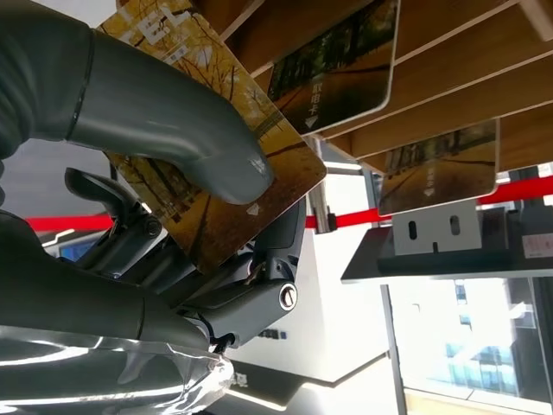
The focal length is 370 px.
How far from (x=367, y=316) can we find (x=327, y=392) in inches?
33.14

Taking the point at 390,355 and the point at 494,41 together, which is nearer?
the point at 494,41

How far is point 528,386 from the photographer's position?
10.624ft

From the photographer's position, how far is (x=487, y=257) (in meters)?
0.884

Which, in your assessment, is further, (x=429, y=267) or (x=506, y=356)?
(x=506, y=356)

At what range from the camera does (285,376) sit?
138.33 inches

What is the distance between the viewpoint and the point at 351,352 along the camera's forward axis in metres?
3.404

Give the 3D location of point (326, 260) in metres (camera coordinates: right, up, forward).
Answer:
(0.436, -0.472, 3.319)

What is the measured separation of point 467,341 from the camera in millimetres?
3570

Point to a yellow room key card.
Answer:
(274, 176)

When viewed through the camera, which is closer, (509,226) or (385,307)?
(509,226)

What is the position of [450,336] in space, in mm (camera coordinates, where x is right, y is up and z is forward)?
(1693, -1261, 3670)

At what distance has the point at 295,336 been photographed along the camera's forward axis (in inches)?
134.19

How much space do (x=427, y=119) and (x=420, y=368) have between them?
14.046 feet

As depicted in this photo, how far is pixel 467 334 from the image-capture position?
357.9 centimetres

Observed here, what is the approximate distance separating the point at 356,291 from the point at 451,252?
2.785 m

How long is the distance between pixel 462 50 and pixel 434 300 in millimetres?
4046

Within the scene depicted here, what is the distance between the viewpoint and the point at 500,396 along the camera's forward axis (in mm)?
3383
